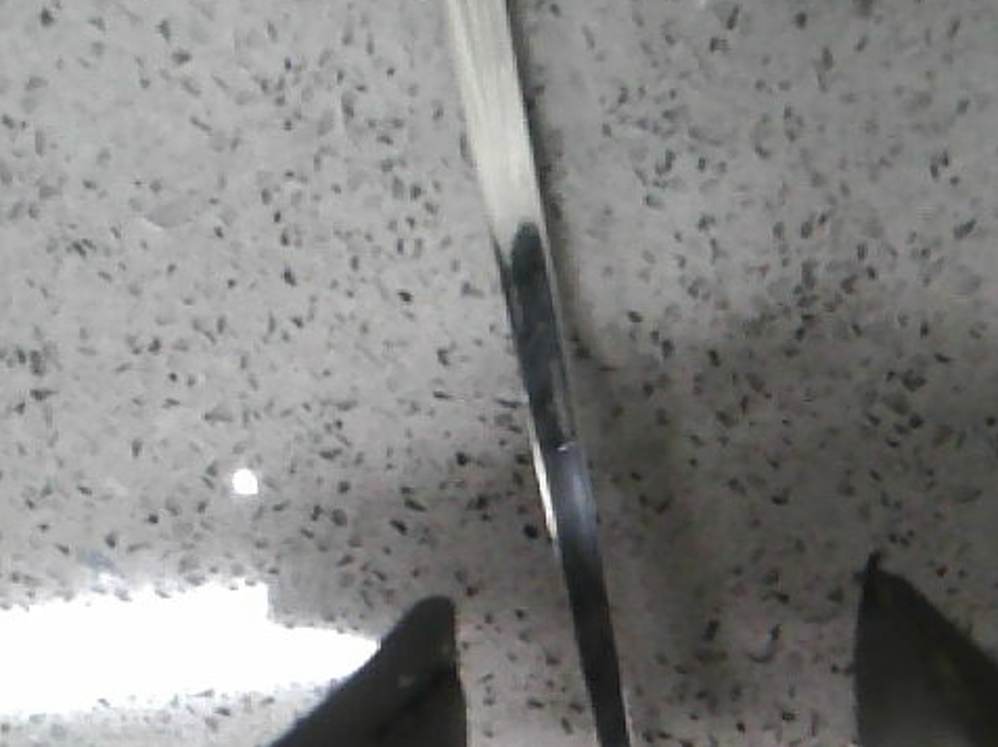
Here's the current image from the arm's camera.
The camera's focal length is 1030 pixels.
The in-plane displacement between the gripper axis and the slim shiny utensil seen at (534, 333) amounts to 19 millimetres left and 25 millimetres up.
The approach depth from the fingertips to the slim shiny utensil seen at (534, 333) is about 43 millimetres.
